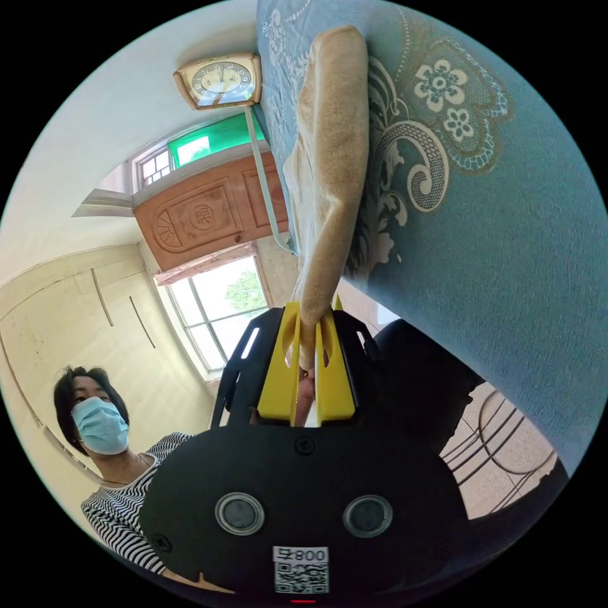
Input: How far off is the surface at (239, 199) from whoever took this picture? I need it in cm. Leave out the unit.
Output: 221.3
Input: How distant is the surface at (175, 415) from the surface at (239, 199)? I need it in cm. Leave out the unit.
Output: 466.5
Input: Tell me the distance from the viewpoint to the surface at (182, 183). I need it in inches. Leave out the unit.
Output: 72.5
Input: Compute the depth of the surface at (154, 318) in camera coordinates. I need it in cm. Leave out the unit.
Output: 330.3
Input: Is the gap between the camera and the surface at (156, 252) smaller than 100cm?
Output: no
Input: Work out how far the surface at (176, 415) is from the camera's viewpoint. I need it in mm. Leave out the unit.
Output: 3120
